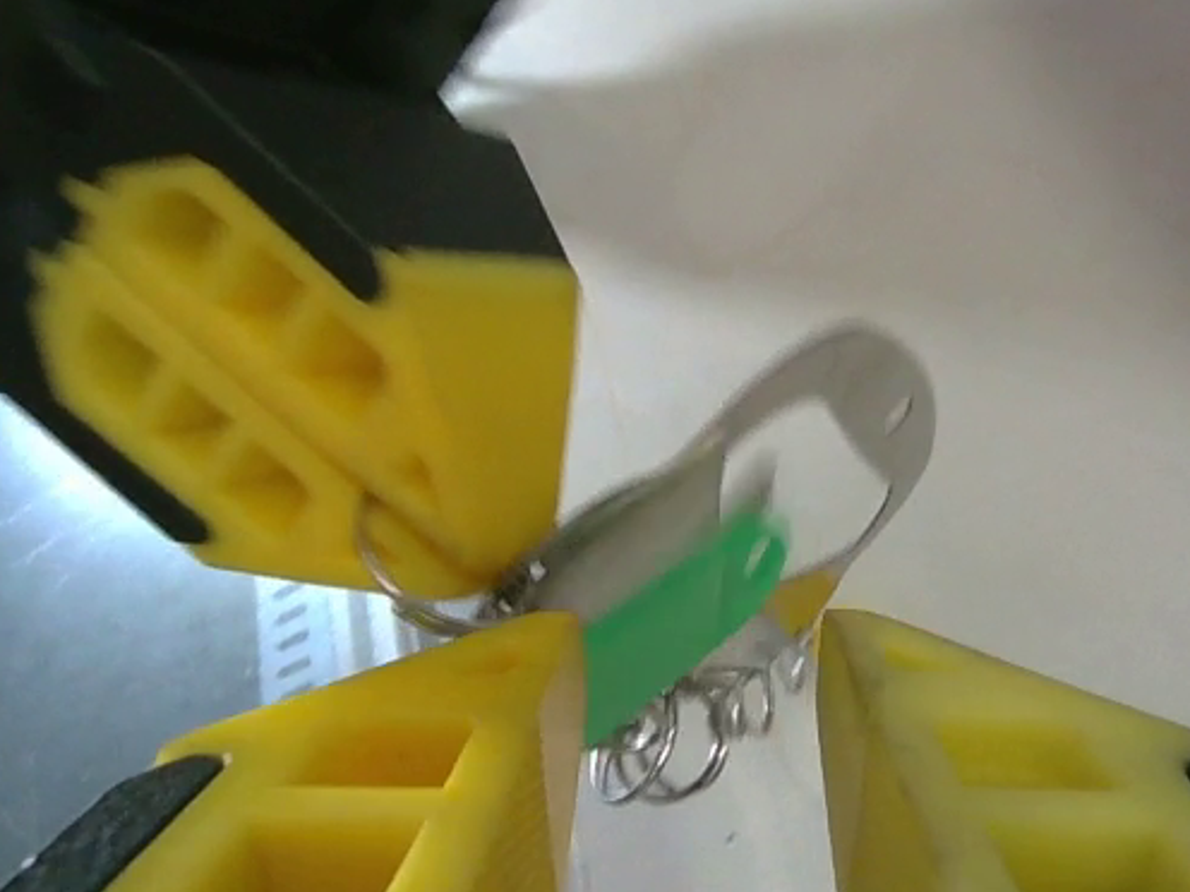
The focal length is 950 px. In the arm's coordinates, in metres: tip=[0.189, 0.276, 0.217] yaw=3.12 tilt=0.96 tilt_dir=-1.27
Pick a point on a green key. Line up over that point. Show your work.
Green key: pixel (653, 639)
Where the gripper would land: (992, 716)
Error right in the picture ≈ -0.017 m
Error up in the picture ≈ 0.005 m
Picture right, in the arm's axes = (cos(yaw), sin(yaw)) = (cos(3.12), sin(3.12)) = (-1.000, 0.022)
Picture up, in the arm's axes = (-sin(yaw), cos(yaw)) = (-0.022, -1.000)
Move = error right × picture right + error up × picture up = -0.017 × (-1.000, 0.022) + 0.005 × (-0.022, -1.000) = (0.017, -0.005) m
Target = tip + move = (0.189, 0.276) + (0.017, -0.005) = (0.206, 0.271) m
Distance to move = √(0.017² + (-0.005)²) = 0.018 m
Already lined up (within 0.02 m)? 0.018 < 0.02, so yes
